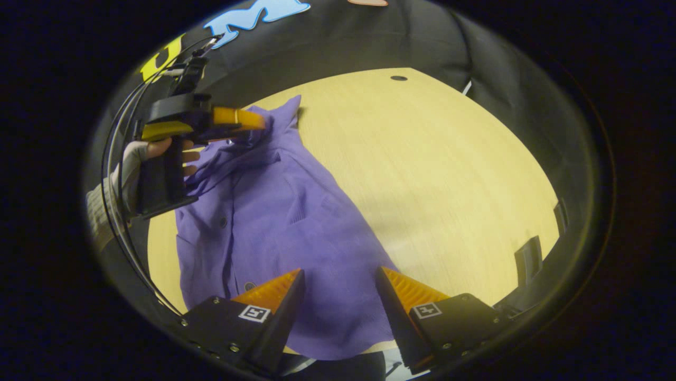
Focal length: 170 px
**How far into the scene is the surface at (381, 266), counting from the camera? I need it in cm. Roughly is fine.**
14 cm

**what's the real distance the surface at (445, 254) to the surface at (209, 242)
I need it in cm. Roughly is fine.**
33 cm

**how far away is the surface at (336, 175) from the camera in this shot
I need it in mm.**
235 mm

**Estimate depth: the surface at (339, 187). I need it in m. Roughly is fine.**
0.22 m

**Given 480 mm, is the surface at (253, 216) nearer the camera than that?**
yep

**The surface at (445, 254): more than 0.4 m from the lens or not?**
nope

